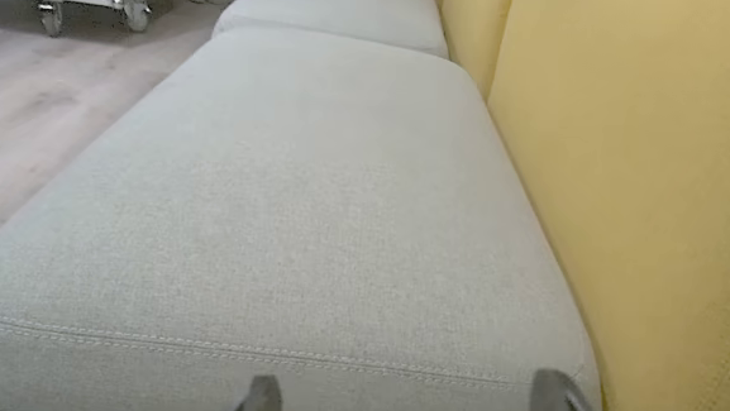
point column 5, row 354 depth (from camera): 46 centimetres
point column 664, row 204 depth (from camera): 52 centimetres
point column 563, row 171 depth (from camera): 80 centimetres
point column 42, row 151 depth (from camera): 153 centimetres
point column 702, row 92 depth (from camera): 51 centimetres
